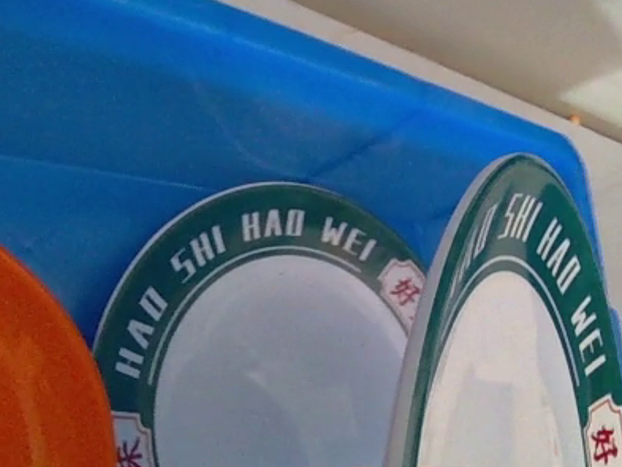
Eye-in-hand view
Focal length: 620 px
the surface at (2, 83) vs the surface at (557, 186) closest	the surface at (557, 186)
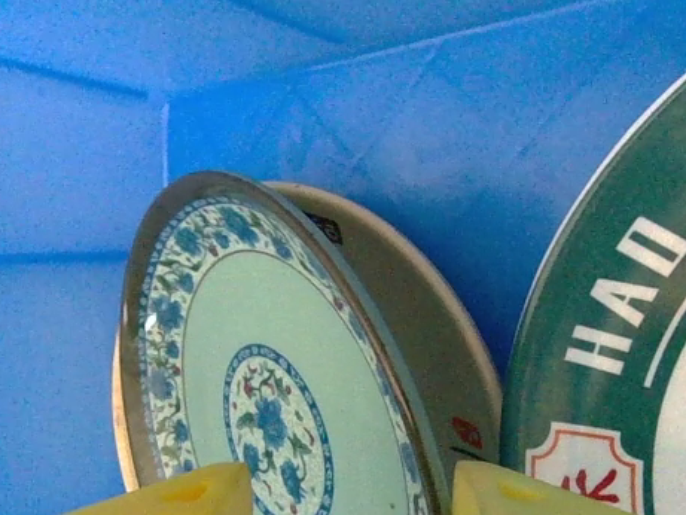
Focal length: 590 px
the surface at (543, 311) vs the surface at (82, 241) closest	the surface at (543, 311)
